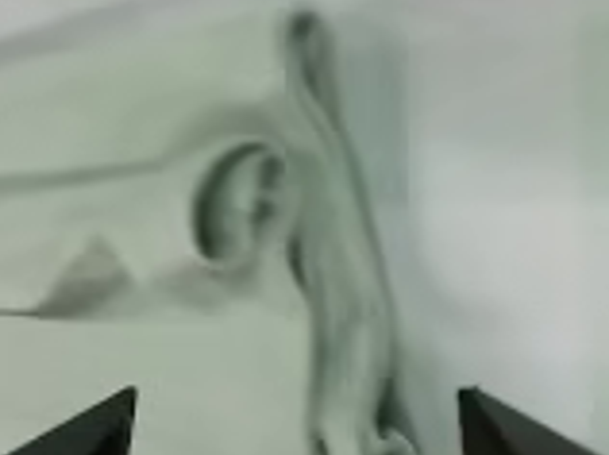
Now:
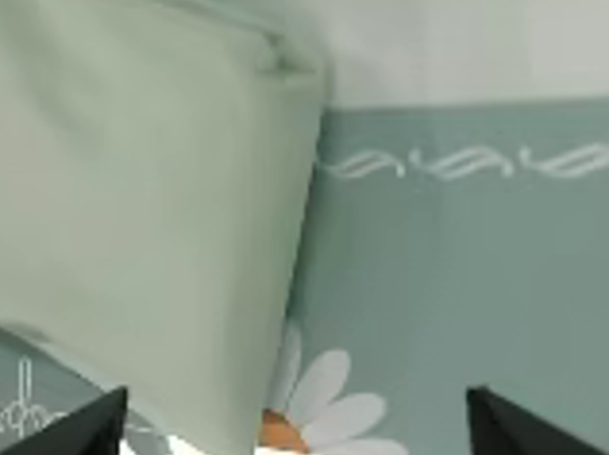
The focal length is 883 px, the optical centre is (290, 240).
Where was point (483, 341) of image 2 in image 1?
out of view
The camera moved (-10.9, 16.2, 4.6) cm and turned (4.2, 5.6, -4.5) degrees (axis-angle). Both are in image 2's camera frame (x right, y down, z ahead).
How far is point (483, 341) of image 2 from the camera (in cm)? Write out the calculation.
In image 1: out of view, so can't triangulate
Depth ≈ 28.2 cm
